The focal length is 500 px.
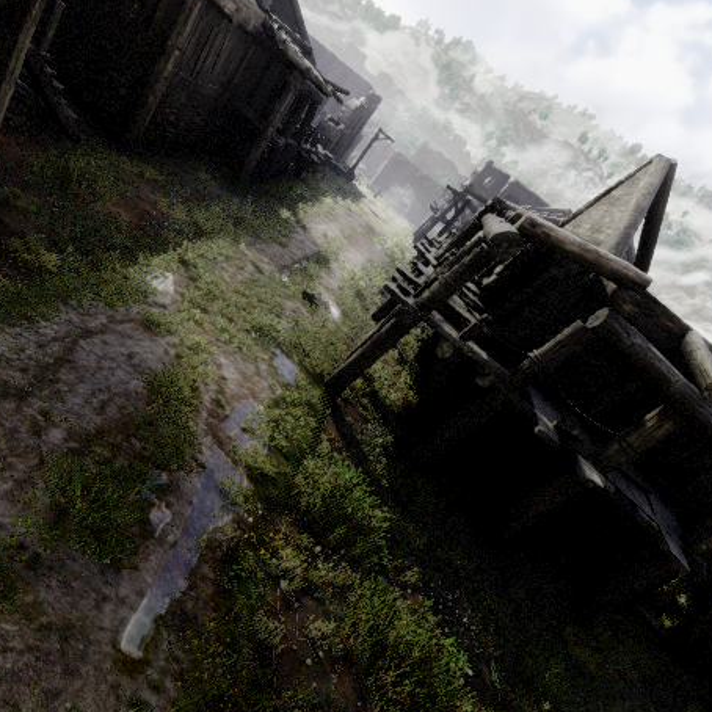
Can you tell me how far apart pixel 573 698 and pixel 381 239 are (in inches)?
875

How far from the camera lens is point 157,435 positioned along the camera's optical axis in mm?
6330

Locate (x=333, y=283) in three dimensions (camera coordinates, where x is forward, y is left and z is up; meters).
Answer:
(17.15, 0.86, 2.54)

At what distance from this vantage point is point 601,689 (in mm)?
9788

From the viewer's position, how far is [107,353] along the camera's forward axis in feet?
22.8

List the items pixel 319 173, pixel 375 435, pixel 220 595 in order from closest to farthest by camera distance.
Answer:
pixel 220 595
pixel 375 435
pixel 319 173

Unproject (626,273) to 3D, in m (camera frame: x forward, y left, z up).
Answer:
(9.62, -4.86, 1.53)

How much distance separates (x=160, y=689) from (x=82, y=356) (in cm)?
419

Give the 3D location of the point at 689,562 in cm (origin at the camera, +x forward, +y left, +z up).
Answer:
(1051, -632, -393)

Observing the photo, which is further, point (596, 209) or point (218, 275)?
point (596, 209)

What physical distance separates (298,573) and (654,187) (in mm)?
13270

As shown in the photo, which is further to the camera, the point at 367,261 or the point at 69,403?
the point at 367,261

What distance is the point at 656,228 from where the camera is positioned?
1603cm

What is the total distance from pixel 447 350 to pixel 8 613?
799 cm

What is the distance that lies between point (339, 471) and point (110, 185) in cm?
899

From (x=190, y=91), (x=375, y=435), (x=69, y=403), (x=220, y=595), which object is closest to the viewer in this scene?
(x=220, y=595)

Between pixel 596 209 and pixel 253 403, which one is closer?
pixel 253 403

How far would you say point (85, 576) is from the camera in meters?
4.45

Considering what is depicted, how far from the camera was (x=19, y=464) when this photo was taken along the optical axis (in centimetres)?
481

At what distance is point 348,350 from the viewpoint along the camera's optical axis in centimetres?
1425

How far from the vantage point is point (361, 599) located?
7.23m

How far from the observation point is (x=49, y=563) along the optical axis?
14.2 feet

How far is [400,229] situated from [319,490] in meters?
31.2
